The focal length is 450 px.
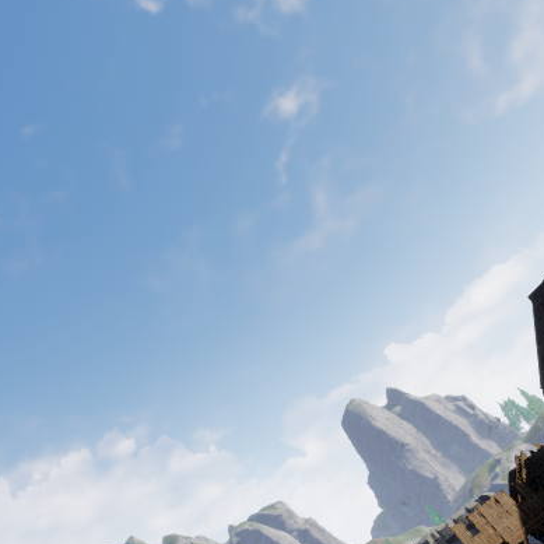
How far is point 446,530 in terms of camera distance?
196 feet

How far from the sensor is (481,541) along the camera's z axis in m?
31.8

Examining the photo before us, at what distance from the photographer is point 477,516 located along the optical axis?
3319 cm

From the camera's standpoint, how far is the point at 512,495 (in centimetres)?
3673

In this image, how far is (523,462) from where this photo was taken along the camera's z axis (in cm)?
3637
